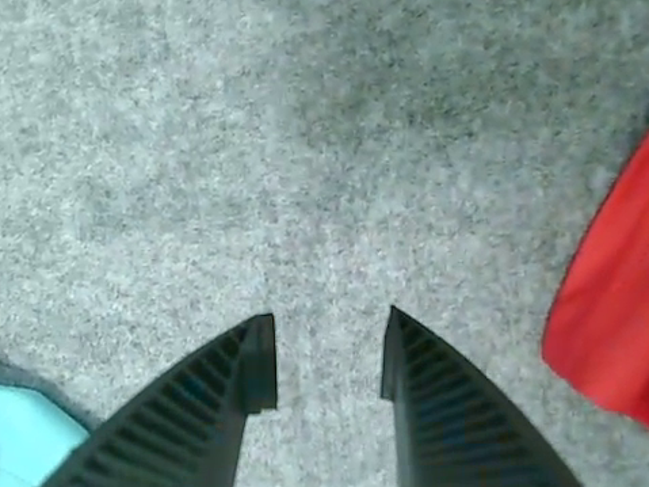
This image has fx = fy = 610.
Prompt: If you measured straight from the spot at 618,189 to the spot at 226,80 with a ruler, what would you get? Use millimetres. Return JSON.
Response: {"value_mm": 117}

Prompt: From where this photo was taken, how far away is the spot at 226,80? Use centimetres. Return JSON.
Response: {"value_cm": 17.5}

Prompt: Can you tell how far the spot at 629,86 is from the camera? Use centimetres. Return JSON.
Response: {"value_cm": 17.2}

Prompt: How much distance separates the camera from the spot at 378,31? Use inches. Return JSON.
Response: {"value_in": 6.7}

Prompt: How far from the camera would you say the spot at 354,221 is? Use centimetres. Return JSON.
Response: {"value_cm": 18.5}

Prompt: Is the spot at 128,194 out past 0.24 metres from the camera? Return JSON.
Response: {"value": false}

